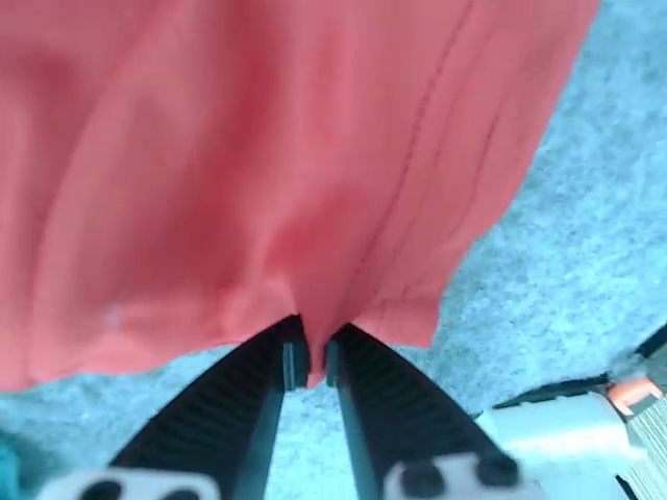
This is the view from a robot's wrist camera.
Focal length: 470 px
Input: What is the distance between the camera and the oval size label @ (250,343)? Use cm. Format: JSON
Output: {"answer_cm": null}
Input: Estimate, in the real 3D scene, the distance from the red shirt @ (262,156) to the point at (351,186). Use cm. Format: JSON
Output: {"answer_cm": 2.2}
